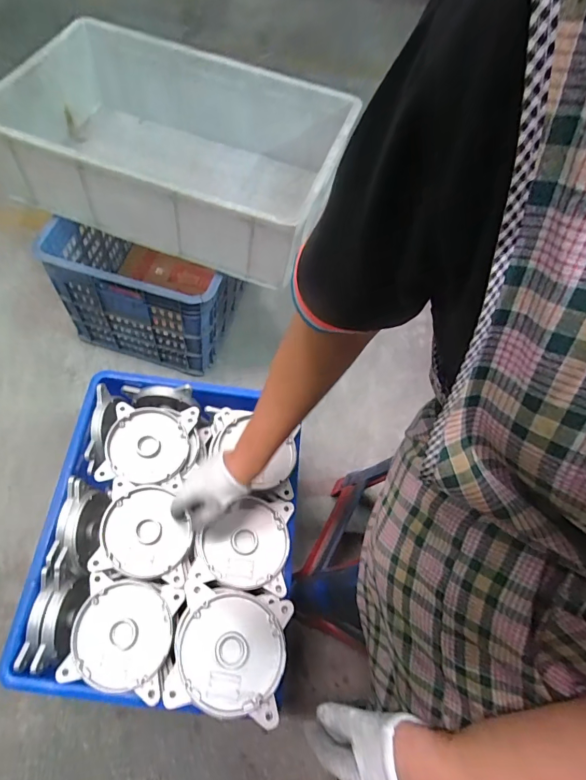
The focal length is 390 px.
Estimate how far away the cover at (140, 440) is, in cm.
70.0
